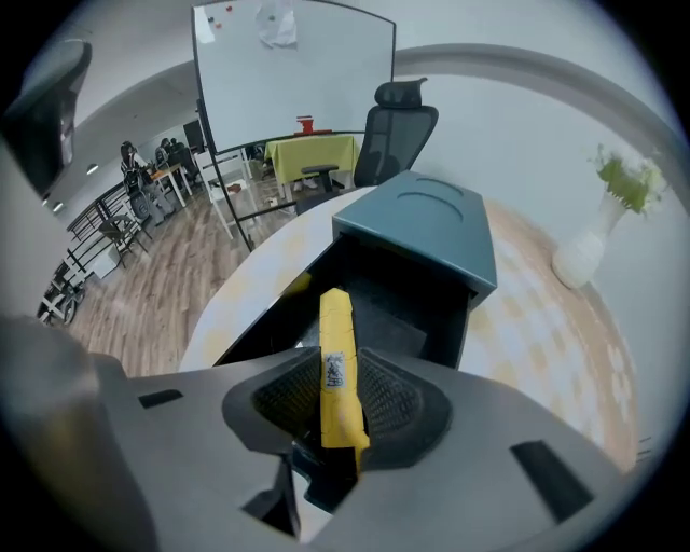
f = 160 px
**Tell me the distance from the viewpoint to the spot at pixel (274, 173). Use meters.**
Around 2.937 metres.

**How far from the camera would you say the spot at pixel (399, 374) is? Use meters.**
Around 0.069 metres.

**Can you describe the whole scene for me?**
A gripper is working over a round table with a checked cloth, where a dark blue-grey box with an open, black interior sits near a white vase of flowers. Behind it are a whiteboard, a black mesh office chair and a small table with a green cloth. Off to the left, a room with a wooden floor stretches back to more furniture and what looks like a few people.

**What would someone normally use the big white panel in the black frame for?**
Writing or drawing with markers

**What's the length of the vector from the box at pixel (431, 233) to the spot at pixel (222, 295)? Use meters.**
Around 0.239 metres.

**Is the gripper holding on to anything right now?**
Yes, it has a long yellow object with a small black-and-white printed patch between its jaws.

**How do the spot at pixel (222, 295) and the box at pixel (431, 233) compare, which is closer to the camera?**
The box at pixel (431, 233).

